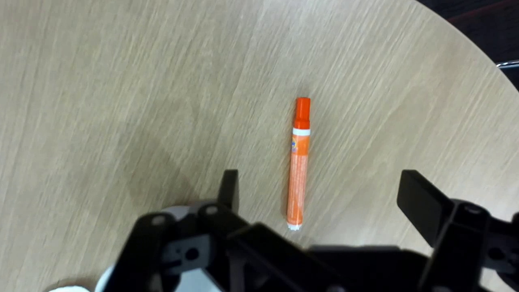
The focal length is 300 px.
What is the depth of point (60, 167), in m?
0.269
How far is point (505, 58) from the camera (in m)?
1.146
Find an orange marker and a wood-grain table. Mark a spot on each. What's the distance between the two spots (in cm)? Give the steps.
Orange marker: at (298, 174), depth ≈ 27.8 cm
Wood-grain table: at (162, 81), depth ≈ 25.7 cm
Gap across the image ≈ 14.6 cm
Depth gap = 27.8 - 25.7 = 2.1 cm
Straight-line distance = √(gap across the image² + depth gap²) = √(14.6² + 2.1²) = 14.8 cm
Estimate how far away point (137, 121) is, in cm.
26.4
